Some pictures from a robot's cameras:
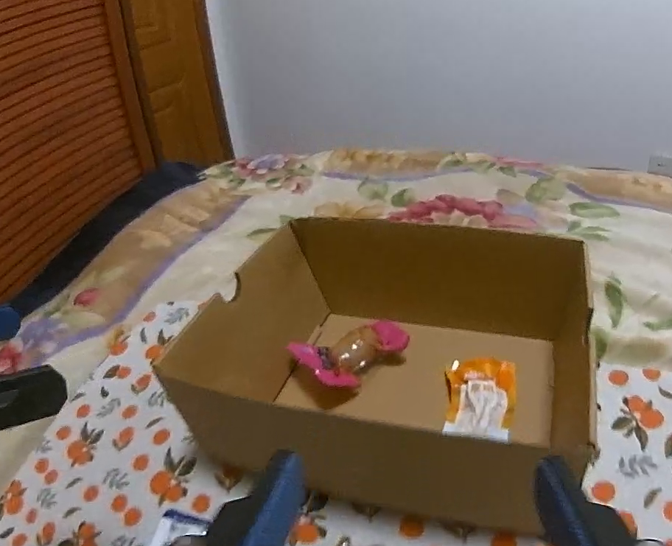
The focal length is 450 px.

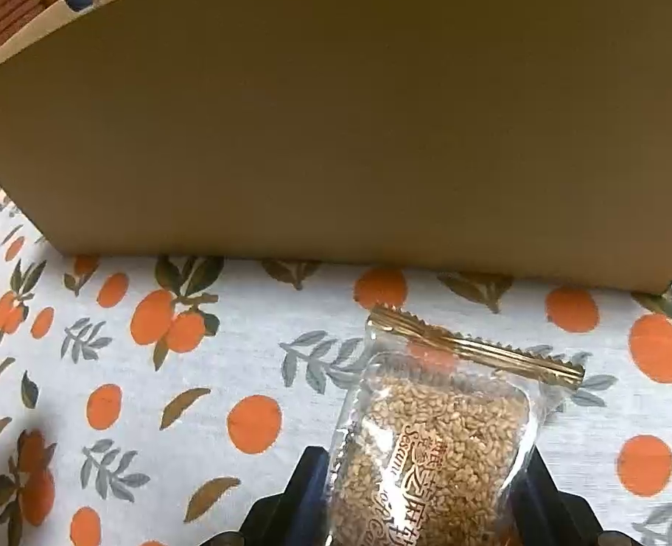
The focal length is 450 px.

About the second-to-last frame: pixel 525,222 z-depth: 731mm.
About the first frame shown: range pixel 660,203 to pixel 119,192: 1133mm.
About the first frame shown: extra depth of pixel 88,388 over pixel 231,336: 99mm.
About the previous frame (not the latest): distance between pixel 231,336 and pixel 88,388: 256mm.
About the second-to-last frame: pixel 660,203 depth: 704mm.
